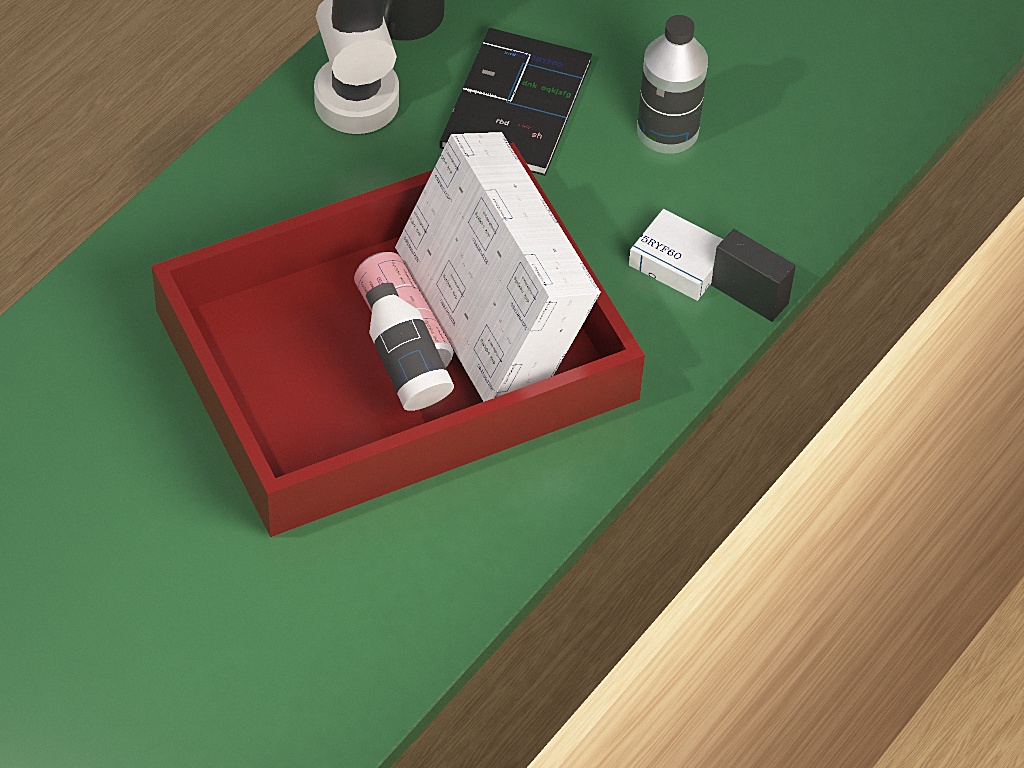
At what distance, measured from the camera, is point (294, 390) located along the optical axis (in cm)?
287.4

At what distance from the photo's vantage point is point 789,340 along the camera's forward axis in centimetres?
395.7

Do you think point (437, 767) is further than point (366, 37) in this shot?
Yes

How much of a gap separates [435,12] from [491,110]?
142mm

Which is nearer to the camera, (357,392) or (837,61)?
(357,392)

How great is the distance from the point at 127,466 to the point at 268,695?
0.968 feet

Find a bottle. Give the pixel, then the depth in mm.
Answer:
[672, 88], 2994 mm

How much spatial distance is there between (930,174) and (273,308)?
1.491m

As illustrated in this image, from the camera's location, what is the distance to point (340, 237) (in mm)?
2950

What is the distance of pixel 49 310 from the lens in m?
2.926

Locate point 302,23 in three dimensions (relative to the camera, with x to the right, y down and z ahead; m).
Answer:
(-0.311, -0.535, 4.273)

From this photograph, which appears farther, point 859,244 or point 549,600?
point 549,600

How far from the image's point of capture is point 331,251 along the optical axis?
296.1 centimetres

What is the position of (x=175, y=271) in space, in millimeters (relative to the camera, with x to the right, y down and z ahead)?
(-336, -112, 2871)

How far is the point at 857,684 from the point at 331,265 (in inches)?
30.37

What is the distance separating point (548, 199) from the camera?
9.636 feet

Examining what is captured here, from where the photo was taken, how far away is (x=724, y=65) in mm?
3155

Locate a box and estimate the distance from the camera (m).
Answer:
(676, 254), 2.960 m

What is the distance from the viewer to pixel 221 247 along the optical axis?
288.6 cm
